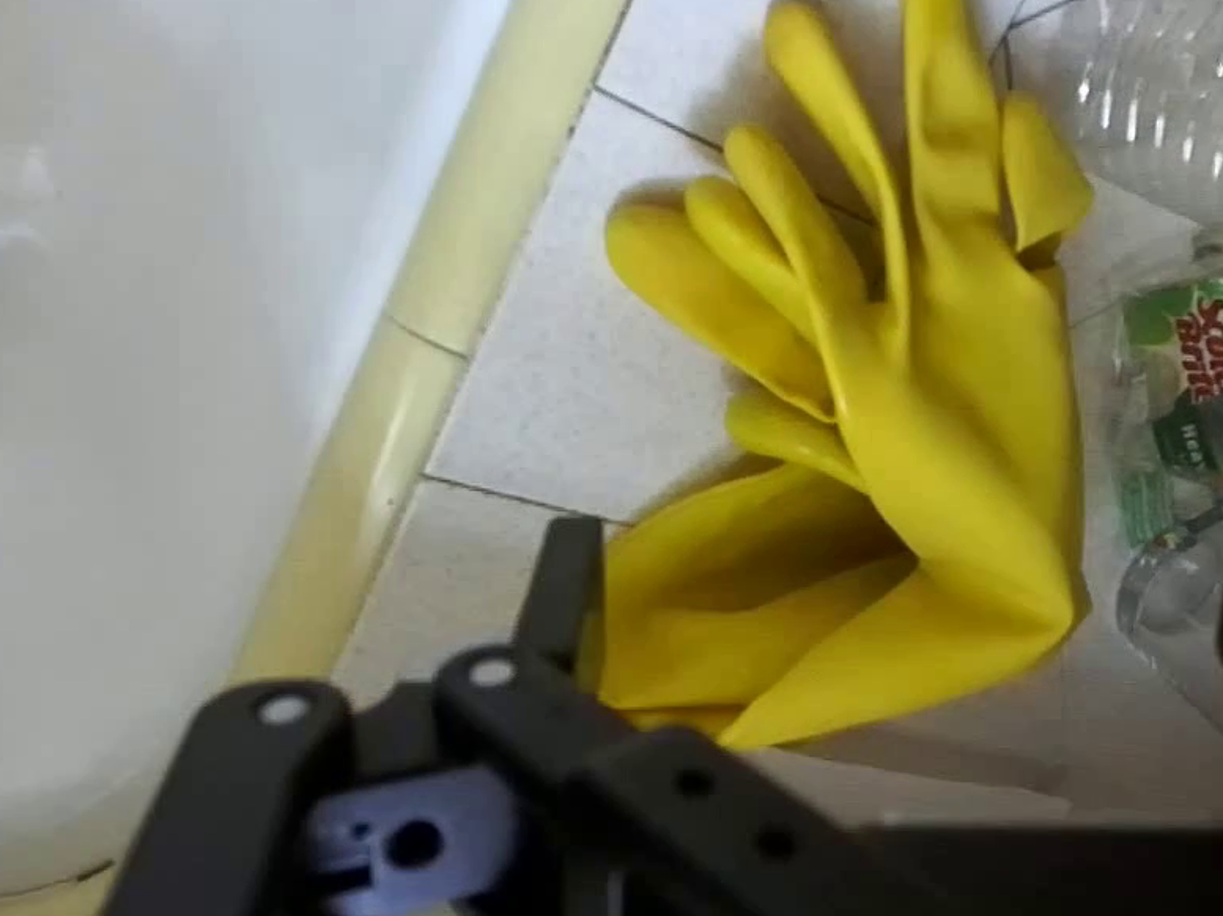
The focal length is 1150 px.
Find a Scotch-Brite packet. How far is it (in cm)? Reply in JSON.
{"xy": [1203, 383], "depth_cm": 41.0}
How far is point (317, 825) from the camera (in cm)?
10.0
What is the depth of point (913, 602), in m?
0.309
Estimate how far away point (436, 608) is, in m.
0.329
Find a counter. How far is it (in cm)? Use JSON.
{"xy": [557, 351], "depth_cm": 30.9}
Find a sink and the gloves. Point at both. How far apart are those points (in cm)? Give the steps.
Sink: pixel (103, 383), depth ≈ 28.9 cm
Gloves: pixel (967, 430), depth ≈ 28.9 cm
Offset across the image ≈ 21.7 cm
Depth offset = 28.9 - 28.9 = 0.0 cm
Total distance = √(offset across the image² + depth offset²) = √(21.7² + 0.0²) = 21.7 cm
